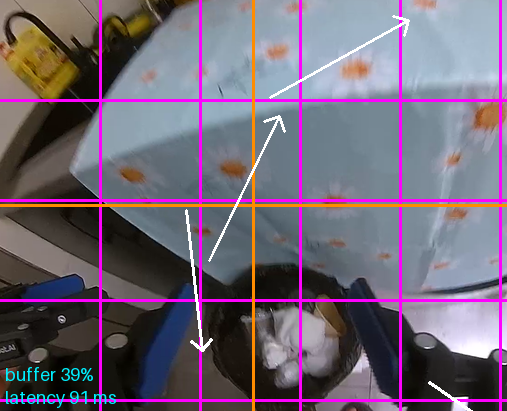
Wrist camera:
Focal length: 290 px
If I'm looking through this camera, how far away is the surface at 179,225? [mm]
359
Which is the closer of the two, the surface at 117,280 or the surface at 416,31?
surface at 416,31
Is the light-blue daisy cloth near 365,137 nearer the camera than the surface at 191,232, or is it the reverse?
light-blue daisy cloth near 365,137
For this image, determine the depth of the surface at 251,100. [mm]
185
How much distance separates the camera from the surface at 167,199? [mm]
299
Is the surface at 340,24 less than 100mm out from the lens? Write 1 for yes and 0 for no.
0
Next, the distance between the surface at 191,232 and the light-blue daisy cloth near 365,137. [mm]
262
